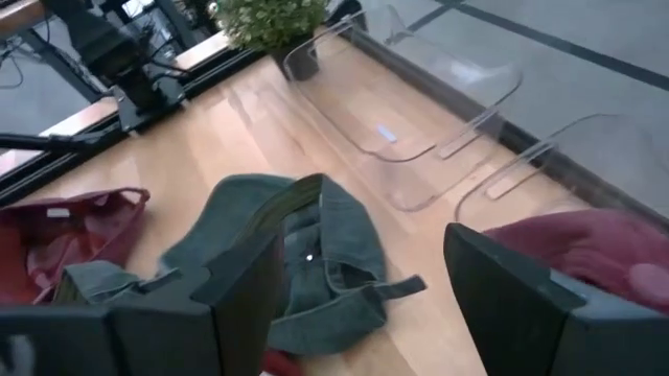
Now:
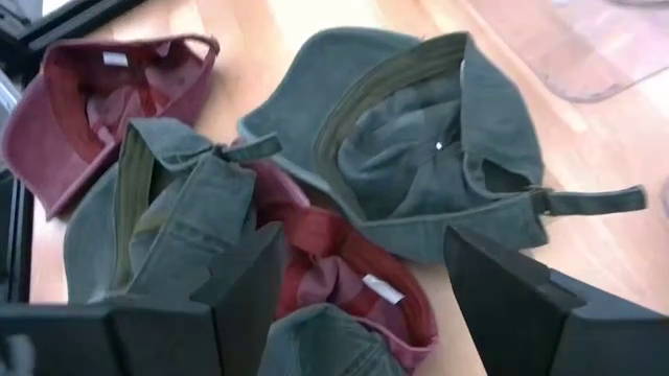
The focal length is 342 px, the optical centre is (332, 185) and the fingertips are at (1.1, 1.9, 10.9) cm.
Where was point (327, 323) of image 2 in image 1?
out of view
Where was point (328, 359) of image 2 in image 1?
out of view
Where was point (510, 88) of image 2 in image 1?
[359, 208]
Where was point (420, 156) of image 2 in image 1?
[294, 268]
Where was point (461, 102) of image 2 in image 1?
[320, 224]
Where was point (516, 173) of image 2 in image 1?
[366, 271]
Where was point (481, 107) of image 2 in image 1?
[336, 225]
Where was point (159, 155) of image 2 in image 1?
[87, 295]
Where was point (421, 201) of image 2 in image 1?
[297, 303]
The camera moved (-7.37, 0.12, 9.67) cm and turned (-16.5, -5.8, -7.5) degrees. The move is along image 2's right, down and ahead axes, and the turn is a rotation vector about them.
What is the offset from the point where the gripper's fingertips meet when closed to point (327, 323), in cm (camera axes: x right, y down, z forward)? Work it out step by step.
Same point in image 1: out of view, so can't triangulate
Depth ≈ 22.9 cm
Right of the camera = (x - centre x) · depth / focal length = (327 - 332) · 22.9 / 342 = -0.3 cm
Down from the camera = (y - centre y) · depth / focal length = (323 - 185) · 22.9 / 342 = 9.2 cm
Offset = (right, down, depth) - fingertips = (-0.3, 9.2, 22.9) - (1.1, 1.9, 10.9) = (-1.4, 7.3, 12.0) cm
Between the fingers? no
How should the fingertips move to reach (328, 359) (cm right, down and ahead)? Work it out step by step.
Same point in image 1: out of view, so can't triangulate
Depth ≈ 22.6 cm
Right of the camera = (x - centre x) · depth / focal length = (328 - 332) · 22.6 / 342 = -0.3 cm
Down from the camera = (y - centre y) · depth / focal length = (359 - 185) · 22.6 / 342 = 11.5 cm
Offset = (right, down, depth) - fingertips = (-0.3, 11.5, 22.6) - (1.1, 1.9, 10.9) = (-1.4, 9.6, 11.7) cm
Between the fingers? no
